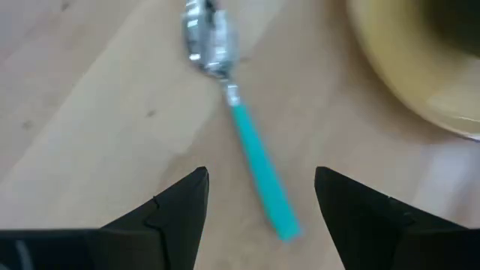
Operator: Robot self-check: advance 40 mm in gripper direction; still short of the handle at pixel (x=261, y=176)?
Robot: yes
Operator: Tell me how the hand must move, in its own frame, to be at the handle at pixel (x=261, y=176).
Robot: right: 6 mm, down: 43 mm and forward: 80 mm
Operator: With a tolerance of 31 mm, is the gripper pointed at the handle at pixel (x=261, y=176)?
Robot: no
